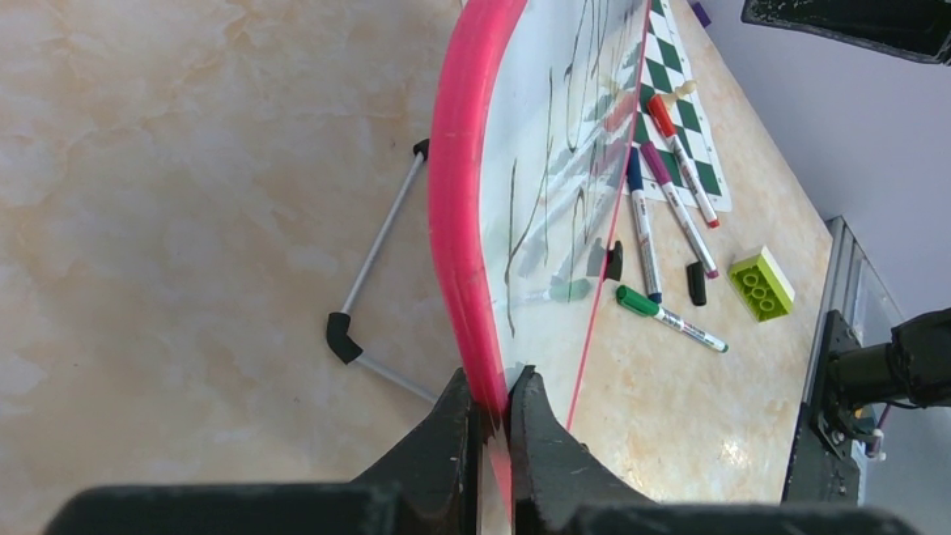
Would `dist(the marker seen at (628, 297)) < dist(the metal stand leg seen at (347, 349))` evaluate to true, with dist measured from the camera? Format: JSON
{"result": "no"}
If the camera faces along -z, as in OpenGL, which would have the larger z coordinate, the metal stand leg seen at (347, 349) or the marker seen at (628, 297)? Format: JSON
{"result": "the metal stand leg"}
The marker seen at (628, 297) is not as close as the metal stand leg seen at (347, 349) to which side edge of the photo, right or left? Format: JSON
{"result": "left"}
